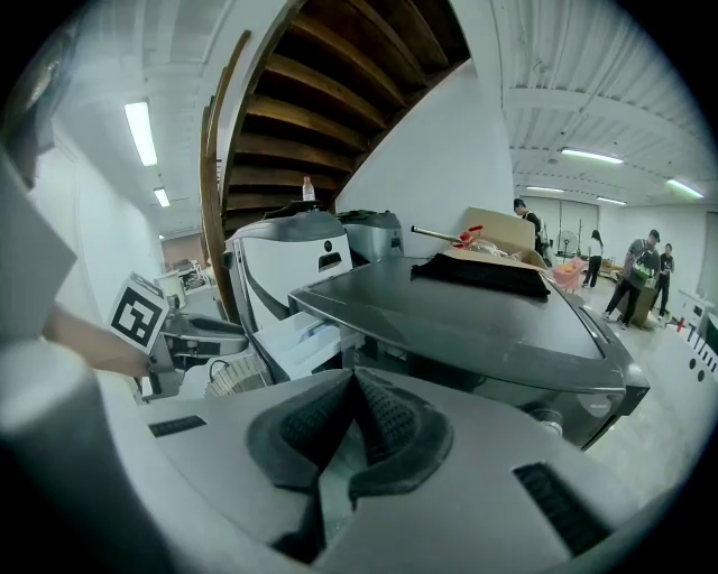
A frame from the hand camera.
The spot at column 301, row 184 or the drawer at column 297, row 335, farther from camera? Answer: The spot at column 301, row 184 is further.
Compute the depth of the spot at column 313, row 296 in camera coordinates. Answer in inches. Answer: I'd estimate 14.1 inches.
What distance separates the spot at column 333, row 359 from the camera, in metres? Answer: Maybe 0.269 metres.
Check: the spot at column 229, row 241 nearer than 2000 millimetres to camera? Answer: Yes.
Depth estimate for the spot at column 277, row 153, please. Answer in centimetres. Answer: I'd say 100.7 centimetres.
